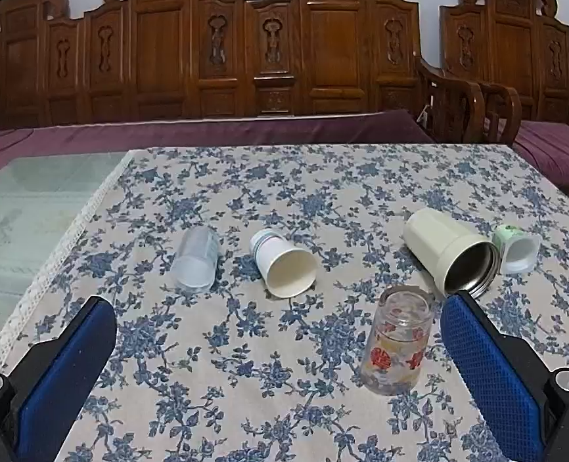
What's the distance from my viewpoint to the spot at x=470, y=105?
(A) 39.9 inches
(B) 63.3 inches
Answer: A
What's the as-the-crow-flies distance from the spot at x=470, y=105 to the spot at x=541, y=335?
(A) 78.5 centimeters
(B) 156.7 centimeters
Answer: A
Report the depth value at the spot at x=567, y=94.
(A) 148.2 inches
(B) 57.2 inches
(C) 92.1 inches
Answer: B
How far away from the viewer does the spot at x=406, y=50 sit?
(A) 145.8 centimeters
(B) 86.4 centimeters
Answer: A
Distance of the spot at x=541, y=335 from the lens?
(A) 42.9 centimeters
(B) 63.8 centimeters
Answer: A
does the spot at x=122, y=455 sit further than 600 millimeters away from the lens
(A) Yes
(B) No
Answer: B
